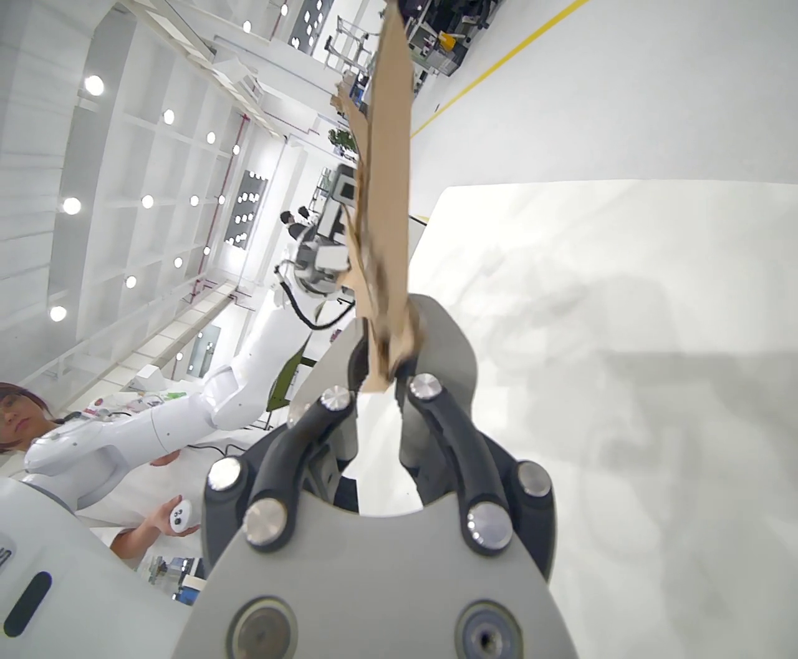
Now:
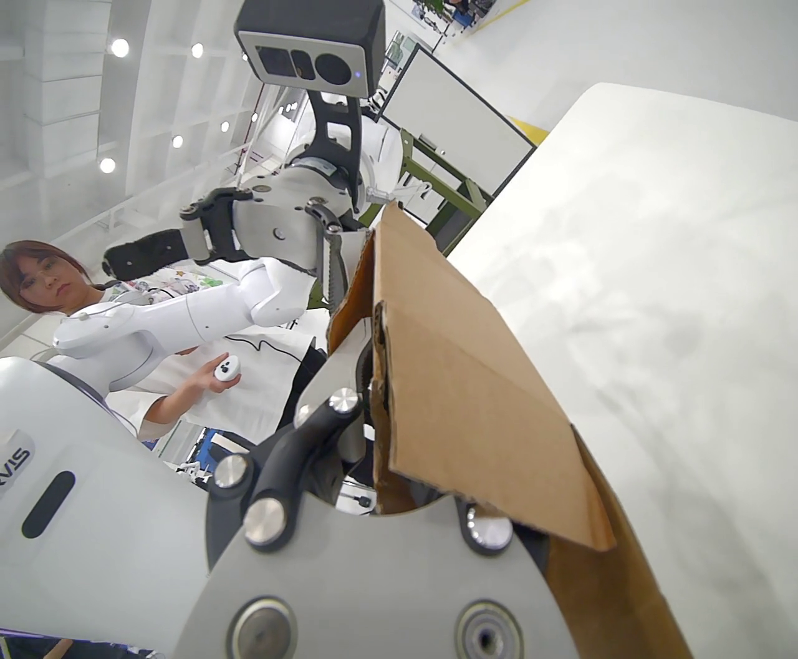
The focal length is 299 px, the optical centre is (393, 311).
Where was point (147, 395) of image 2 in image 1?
[110, 529]
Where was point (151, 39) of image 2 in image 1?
[102, 195]
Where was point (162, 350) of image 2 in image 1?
[126, 464]
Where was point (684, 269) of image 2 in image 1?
[506, 289]
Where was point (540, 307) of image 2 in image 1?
hidden
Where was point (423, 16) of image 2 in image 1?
[342, 154]
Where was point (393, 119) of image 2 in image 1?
[327, 234]
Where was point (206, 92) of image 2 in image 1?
[157, 235]
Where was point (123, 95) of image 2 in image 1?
[75, 247]
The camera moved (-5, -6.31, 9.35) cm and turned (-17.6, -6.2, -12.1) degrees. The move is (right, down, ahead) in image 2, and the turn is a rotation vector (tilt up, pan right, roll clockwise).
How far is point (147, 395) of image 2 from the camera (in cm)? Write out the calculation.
Same point in image 1: (110, 529)
Lens distortion: too large to triangulate
Depth ≈ 70.5 cm
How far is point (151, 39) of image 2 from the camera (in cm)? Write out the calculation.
Same point in image 1: (102, 195)
Lens distortion: too large to triangulate
Depth ≈ 362.1 cm
